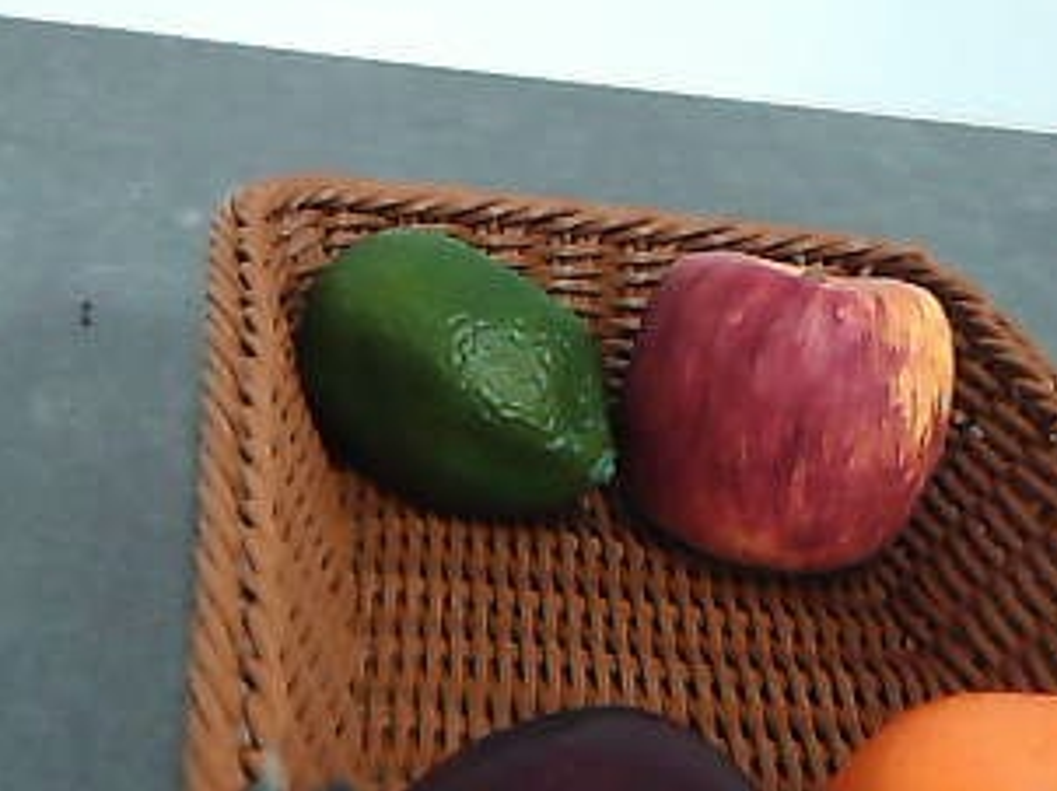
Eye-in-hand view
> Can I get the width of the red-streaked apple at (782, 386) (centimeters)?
6.9 cm.
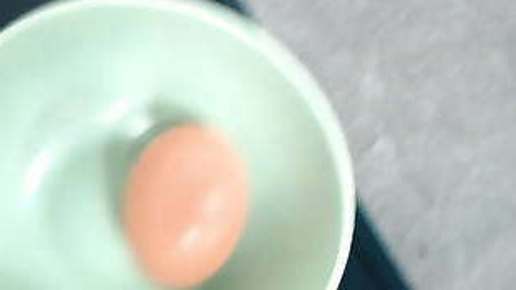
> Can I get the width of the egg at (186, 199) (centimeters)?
4.7 cm.
